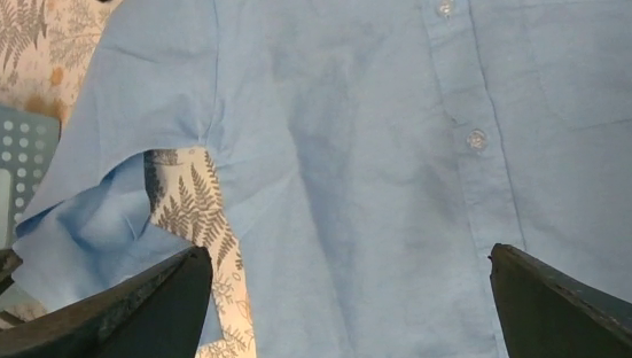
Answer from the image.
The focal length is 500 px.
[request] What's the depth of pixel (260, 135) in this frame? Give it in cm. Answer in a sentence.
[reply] From the lens, pixel (260, 135) is about 38.7 centimeters away.
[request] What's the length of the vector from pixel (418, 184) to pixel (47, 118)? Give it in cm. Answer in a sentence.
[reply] The straight-line distance between pixel (418, 184) and pixel (47, 118) is 40.2 centimeters.
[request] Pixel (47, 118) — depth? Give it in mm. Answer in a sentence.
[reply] The estimated depth of pixel (47, 118) from the camera is 527 millimeters.
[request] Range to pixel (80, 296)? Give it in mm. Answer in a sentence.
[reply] Looking through the camera, pixel (80, 296) is about 412 millimeters away.
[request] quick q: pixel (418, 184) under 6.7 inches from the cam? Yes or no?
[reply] No
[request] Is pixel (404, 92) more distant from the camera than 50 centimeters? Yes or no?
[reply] No
